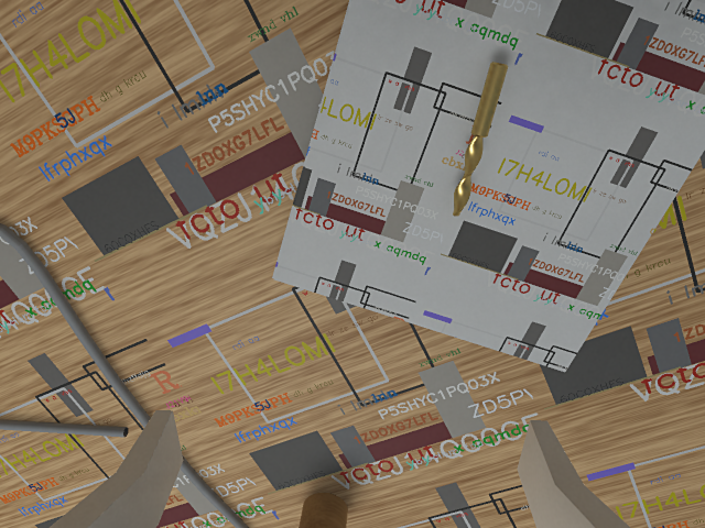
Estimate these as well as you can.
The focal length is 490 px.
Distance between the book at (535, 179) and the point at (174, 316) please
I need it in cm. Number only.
20.4
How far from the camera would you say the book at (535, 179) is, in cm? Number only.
21.5
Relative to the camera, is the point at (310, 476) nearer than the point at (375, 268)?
No.
